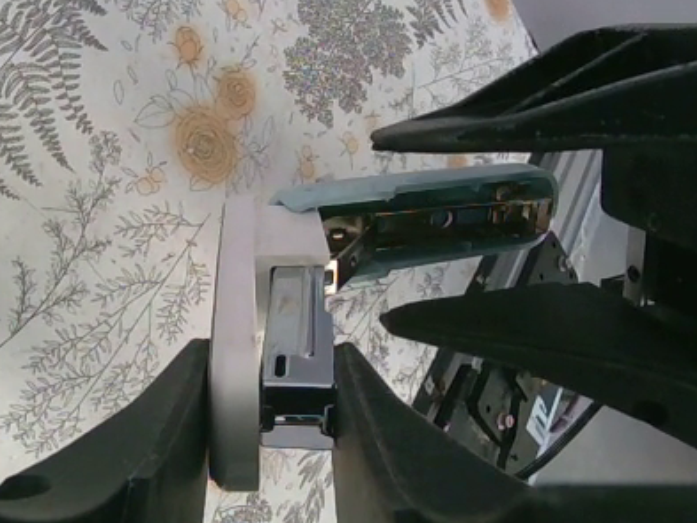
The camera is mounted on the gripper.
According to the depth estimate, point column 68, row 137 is 320mm from the camera.
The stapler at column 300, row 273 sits 160mm from the camera.
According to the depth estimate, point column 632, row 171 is 222mm from the camera.
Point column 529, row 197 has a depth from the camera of 239mm.
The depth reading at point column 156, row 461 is 81mm.
